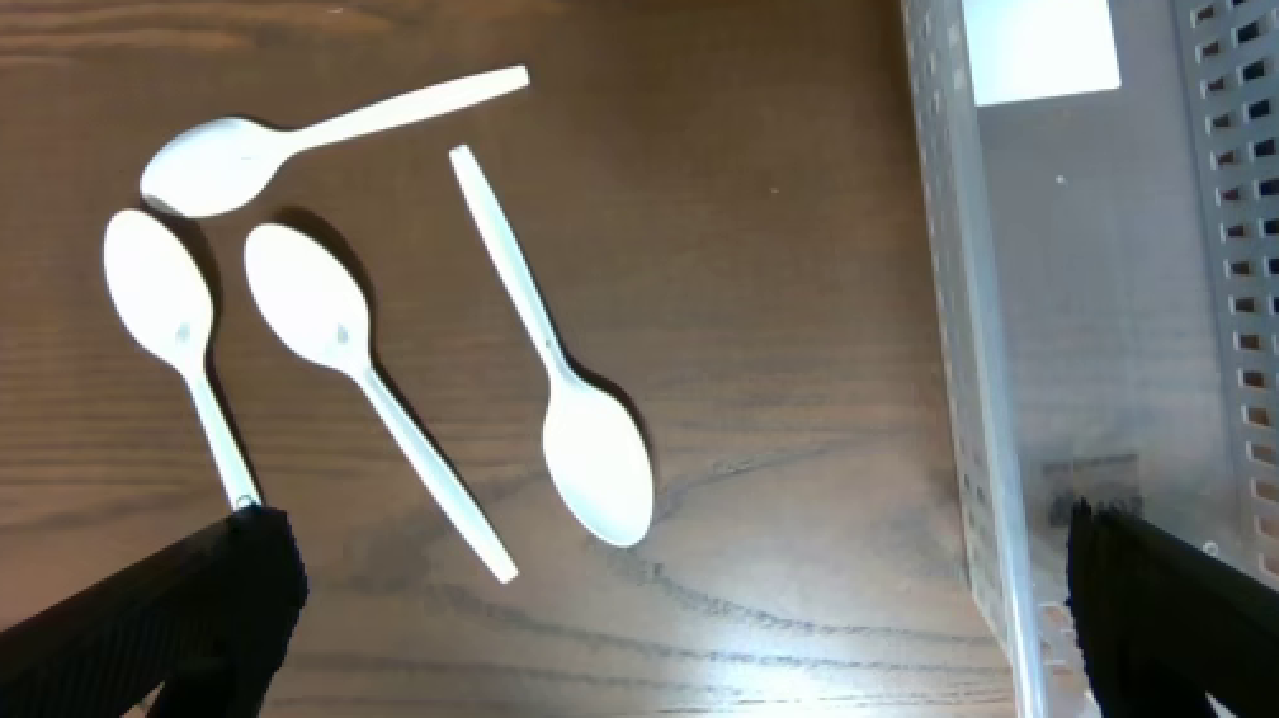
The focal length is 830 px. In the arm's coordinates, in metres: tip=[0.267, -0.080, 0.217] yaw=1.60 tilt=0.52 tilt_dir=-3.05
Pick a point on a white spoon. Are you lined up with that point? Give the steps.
White spoon: at (308, 298)
Where the gripper would land: (691, 386)
Gap right in the image: about -0.151 m
Gap up in the image: about 0.033 m
Image right, in the arm's axes = (cos(yaw), sin(yaw)) = (cos(1.60), sin(1.60)) = (-0.029, 1.000)
Image up, in the arm's axes = (-sin(yaw), cos(yaw)) = (-1.000, -0.029)
Move = gap right * image right + gap up * image up = -0.151 * (-0.029, 1.000) + 0.033 * (-1.000, -0.029) = (-0.029, -0.152) m
Target = tip + move = (0.267, -0.080) + (-0.029, -0.152) = (0.238, -0.232) m
Distance to move = sqrt((-0.029)^2 + (-0.152)^2) = 0.155 m
Lined up (within 0.02 m)? 0.155 >= 0.02, so no
